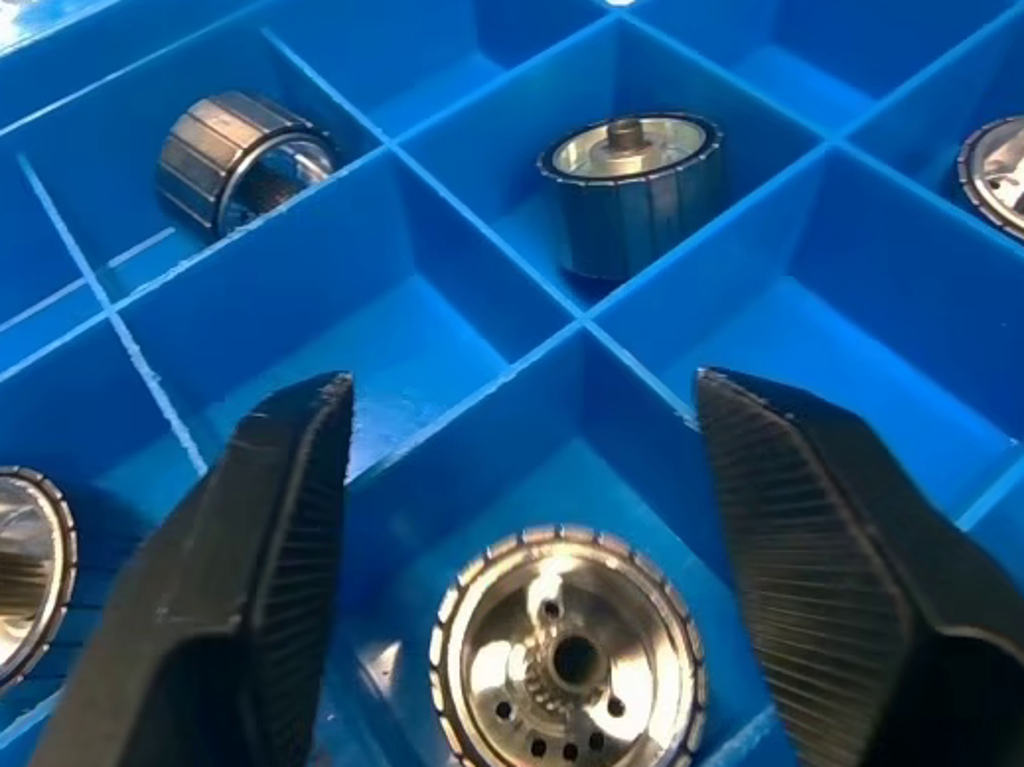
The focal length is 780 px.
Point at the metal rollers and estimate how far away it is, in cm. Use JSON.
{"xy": [567, 661], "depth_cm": 11.0}
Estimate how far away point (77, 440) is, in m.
0.14
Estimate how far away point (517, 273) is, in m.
0.13
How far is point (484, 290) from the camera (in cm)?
14.6
